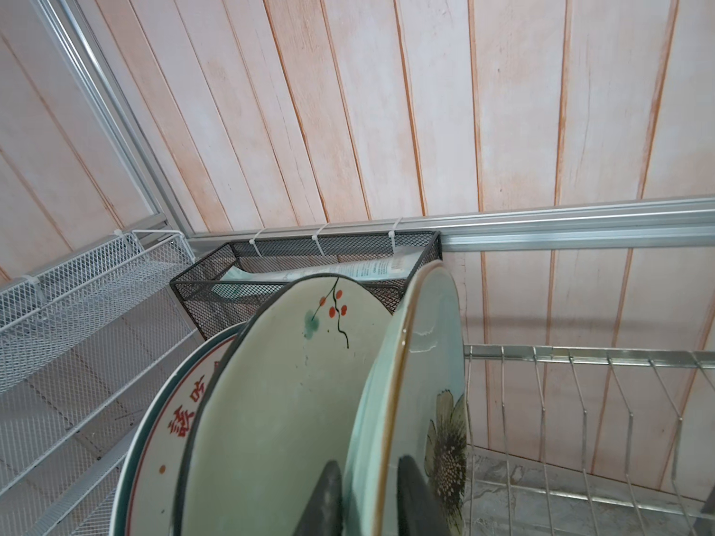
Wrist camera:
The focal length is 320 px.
<question>The distance from the gripper fingertips to the cream plate at (274,420) is what? Report lengths in inches. No need to be exact. Digits only.</question>
<answer>2</answer>
